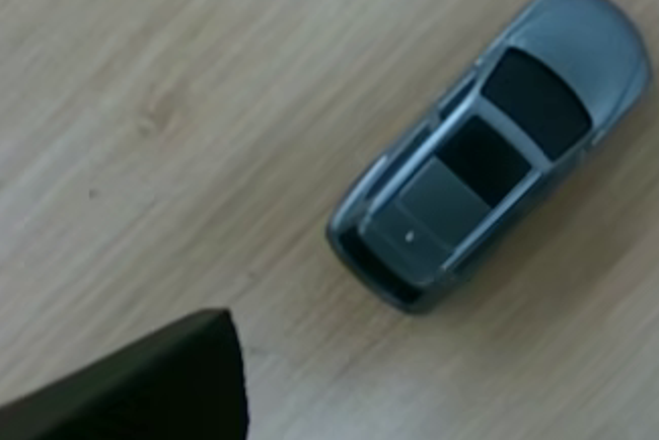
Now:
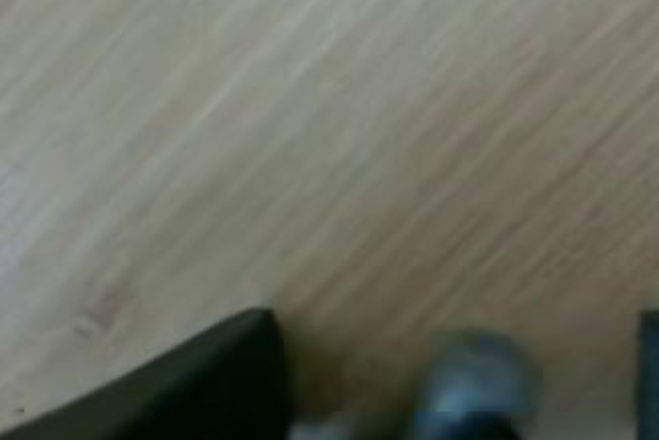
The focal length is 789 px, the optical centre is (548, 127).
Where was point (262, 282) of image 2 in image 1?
[288, 90]
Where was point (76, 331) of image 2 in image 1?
[138, 129]
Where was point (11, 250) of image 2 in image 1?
[87, 63]
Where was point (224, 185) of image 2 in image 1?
[261, 10]
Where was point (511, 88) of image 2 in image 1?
out of view
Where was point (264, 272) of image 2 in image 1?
[292, 81]
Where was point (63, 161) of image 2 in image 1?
out of view
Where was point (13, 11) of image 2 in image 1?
out of view
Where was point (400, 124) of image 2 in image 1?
out of view
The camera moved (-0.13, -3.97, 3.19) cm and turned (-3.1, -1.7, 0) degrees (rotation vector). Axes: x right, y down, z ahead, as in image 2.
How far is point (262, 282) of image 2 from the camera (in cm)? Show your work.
In image 1: (288, 90)
Lens distortion: small
Corrected for the turn = (288, 90) rotated by (3.1, 1.7, 0) degrees = (313, 48)
Disparity in y = 48 - 282 = -234 px
Pixels from centre = 48 - 127 = -79 px
Depth = (focal length × move down - pixels from centre × move ahead) / disparity = (789 × (-3.97) - (-79) × 3.19) / (-234) = (-3132.33 - (-252.01)) / (-234) = -2880.32 / (-234) = 12.3 cm
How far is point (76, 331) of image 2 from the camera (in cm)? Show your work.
In image 1: (138, 129)
Lens distortion: too large to triangulate
Depth ≈ 12.1 cm
